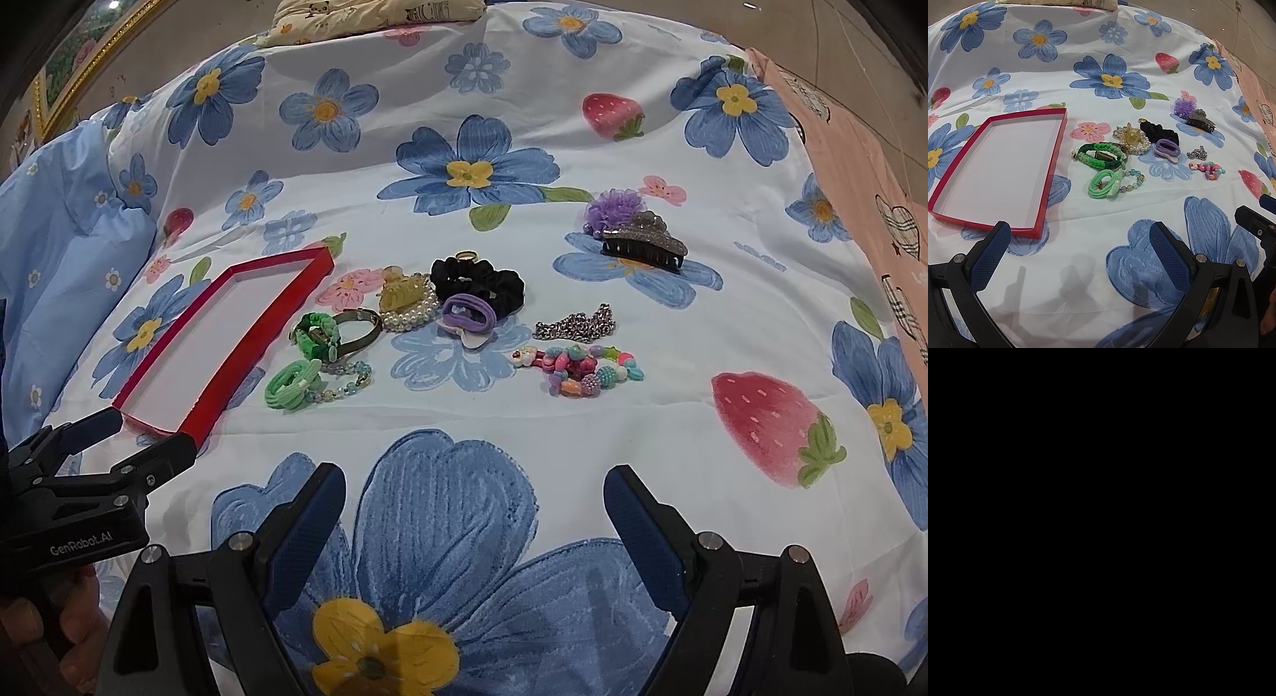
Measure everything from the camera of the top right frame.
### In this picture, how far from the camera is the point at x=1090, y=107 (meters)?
I'd say 0.391 m.

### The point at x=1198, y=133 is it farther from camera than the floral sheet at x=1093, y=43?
No.

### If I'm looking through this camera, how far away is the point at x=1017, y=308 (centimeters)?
Somewhere near 10.4 cm.

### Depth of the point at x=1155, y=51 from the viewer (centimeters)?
Estimated at 52.3 cm.

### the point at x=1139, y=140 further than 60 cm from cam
No.

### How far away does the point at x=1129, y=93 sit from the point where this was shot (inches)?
18.7 in from the camera.

